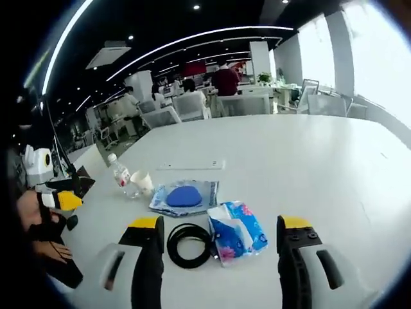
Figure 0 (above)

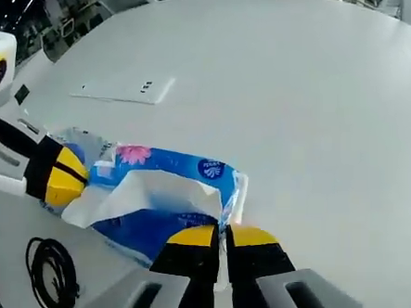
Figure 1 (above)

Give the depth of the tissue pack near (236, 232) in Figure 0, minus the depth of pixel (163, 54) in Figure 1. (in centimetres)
-12.8
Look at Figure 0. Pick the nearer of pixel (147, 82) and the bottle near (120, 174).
bottle near (120, 174)
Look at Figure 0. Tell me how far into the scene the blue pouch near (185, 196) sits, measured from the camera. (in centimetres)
39.7
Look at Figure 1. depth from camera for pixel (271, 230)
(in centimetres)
16.3
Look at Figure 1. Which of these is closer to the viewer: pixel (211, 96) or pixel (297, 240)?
pixel (297, 240)
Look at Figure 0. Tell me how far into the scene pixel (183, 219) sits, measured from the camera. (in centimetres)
34.4
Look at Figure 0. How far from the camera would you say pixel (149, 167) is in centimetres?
61.1
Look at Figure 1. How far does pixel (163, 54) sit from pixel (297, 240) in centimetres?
39.7
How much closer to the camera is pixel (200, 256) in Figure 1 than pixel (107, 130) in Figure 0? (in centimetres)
303.9
